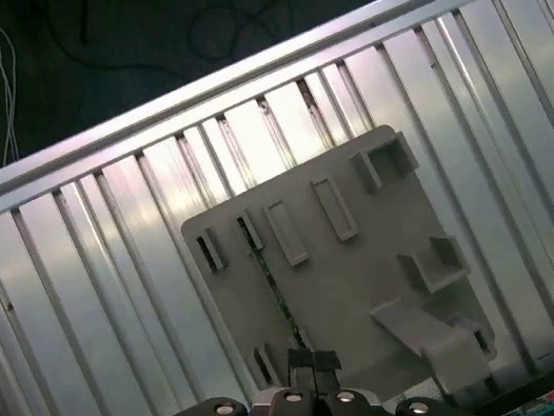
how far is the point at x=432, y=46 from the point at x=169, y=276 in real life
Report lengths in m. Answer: 0.316
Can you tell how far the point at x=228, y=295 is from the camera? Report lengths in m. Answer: 0.360
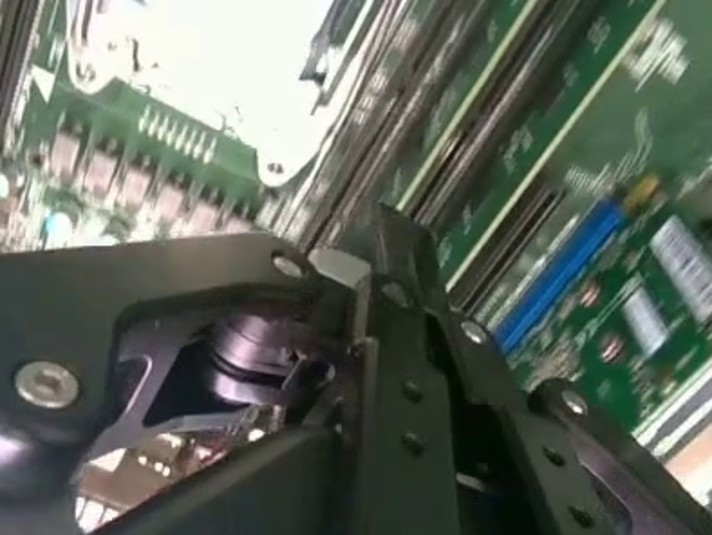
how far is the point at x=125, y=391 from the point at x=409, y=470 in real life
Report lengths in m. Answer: 0.041
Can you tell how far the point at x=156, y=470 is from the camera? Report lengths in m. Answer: 0.240
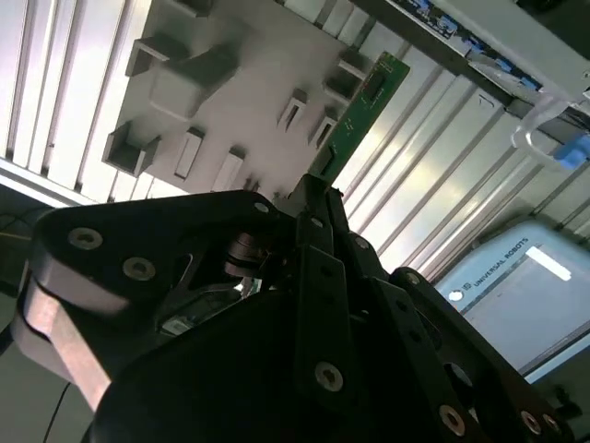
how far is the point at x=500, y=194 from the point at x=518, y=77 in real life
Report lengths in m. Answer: 0.229
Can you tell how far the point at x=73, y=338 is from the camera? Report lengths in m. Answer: 0.069
